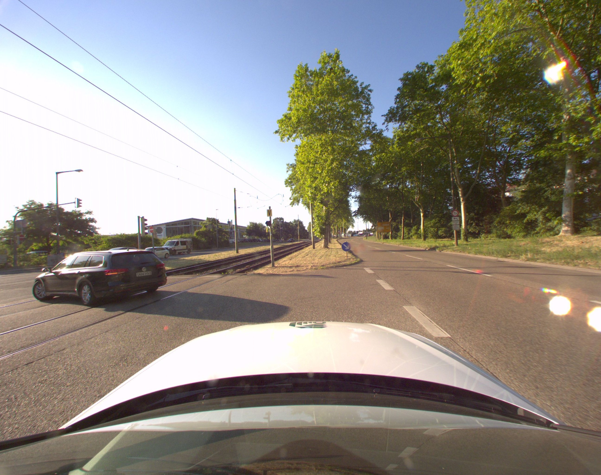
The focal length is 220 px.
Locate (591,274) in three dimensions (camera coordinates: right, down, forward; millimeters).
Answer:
(9455, 1257, 7426)

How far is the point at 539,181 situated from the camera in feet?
68.6

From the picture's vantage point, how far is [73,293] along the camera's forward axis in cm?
639

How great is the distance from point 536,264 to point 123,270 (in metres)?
15.7

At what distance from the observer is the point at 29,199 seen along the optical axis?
2610 centimetres

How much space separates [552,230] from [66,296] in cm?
3431

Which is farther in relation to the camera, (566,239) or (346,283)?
(566,239)

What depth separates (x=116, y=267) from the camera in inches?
228

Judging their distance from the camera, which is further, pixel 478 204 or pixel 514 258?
pixel 478 204

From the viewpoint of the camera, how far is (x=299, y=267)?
35.3 ft

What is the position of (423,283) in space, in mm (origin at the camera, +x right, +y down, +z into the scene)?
(3638, 1434, 6888)

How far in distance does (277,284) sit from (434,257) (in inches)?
457

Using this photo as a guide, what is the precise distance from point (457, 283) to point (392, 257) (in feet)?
28.4

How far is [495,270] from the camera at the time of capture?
8897 mm

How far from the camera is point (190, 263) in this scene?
17501 millimetres

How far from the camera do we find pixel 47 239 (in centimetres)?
2587

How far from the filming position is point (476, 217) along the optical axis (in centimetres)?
3218

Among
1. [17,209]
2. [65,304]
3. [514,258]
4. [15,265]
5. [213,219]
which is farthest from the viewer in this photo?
[213,219]

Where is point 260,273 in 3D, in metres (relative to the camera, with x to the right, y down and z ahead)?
(-1.98, 1.67, 10.16)

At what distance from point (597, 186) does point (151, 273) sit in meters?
30.1

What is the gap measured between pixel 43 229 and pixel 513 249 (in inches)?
1626

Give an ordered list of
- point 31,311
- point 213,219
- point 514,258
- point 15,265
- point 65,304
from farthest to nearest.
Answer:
1. point 213,219
2. point 15,265
3. point 514,258
4. point 65,304
5. point 31,311

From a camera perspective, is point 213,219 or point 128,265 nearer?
point 128,265
